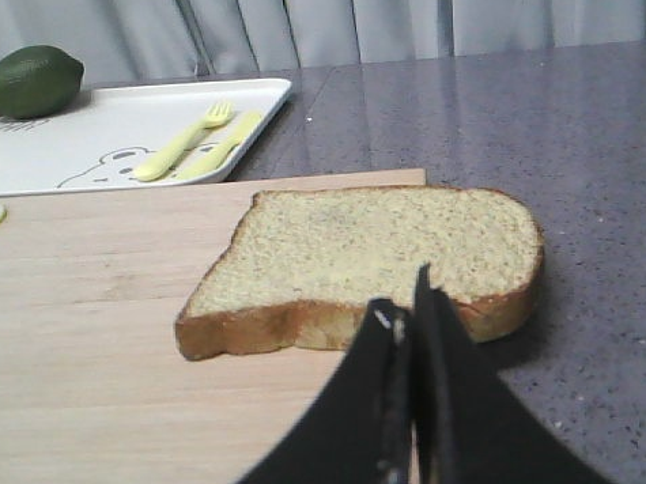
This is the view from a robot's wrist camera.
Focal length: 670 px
1. The bread: still ahead of the fingertips after they advance 6 cm in the direction they face?
A: Yes B: No
A
2. teleop check: sideways distance from claw to the bread?
A: 4.2 cm left B: 4.2 cm right
A
